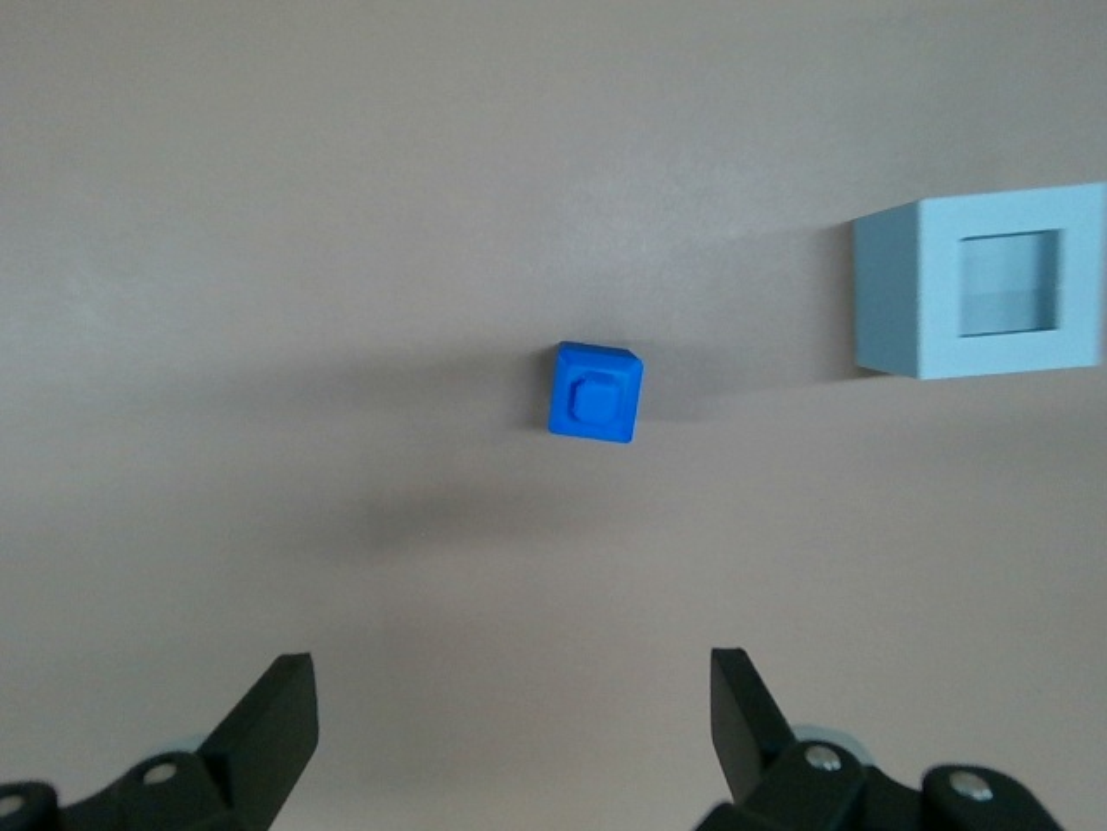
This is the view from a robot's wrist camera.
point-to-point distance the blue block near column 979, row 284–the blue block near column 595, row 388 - 207 mm.
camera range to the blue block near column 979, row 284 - 343 mm.
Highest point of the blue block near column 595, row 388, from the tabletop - 78 mm.
